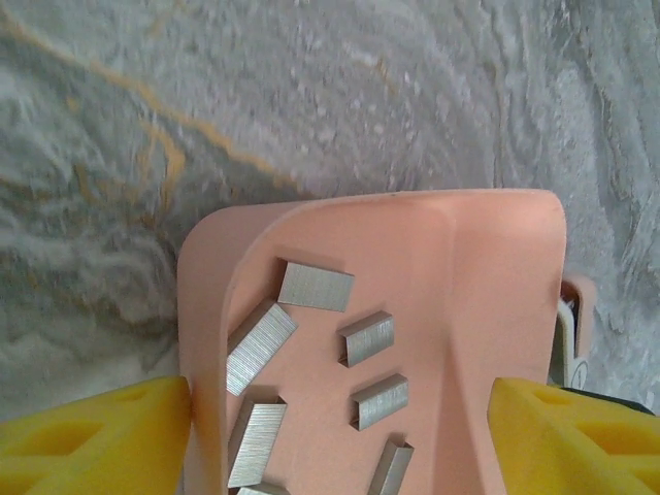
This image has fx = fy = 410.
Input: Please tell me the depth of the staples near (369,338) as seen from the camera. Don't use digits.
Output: Fourteen centimetres
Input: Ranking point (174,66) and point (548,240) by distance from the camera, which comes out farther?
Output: Point (548,240)
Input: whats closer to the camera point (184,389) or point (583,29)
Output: Point (184,389)
